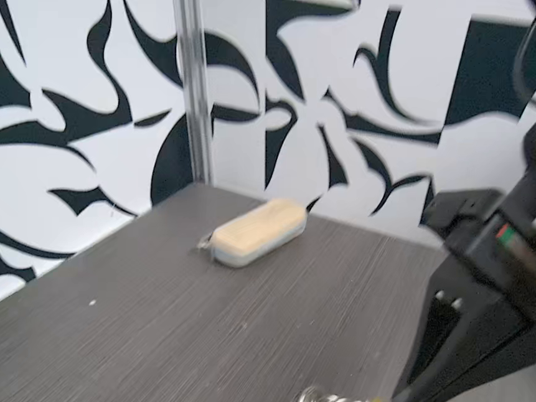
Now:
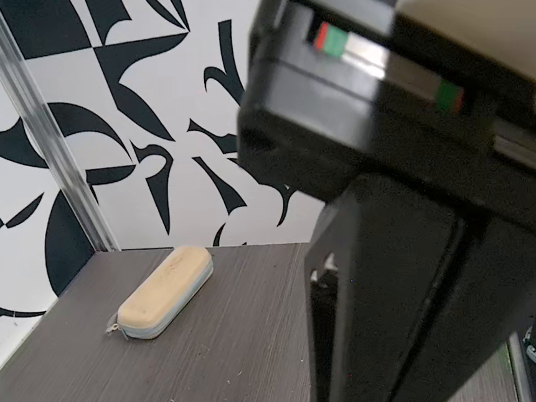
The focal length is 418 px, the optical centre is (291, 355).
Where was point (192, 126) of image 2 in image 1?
[327, 94]
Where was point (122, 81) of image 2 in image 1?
[279, 32]
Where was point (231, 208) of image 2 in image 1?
[333, 182]
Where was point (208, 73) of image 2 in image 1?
[361, 52]
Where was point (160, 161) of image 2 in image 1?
[285, 118]
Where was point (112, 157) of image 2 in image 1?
[242, 99]
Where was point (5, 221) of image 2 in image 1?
[134, 119]
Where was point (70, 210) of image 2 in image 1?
[186, 135]
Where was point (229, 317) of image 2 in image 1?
[310, 274]
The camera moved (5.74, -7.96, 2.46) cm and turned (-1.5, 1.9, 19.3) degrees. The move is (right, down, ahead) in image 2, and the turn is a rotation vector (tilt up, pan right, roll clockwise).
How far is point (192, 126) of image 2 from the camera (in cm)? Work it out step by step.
Match in image 1: (327, 94)
Lens distortion: small, but non-square pixels can throw off triangulation
Depth by eye: about 68.8 cm
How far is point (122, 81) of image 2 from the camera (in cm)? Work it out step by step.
Match in image 1: (279, 32)
Lens distortion: small, but non-square pixels can throw off triangulation
Depth by eye: about 66.0 cm
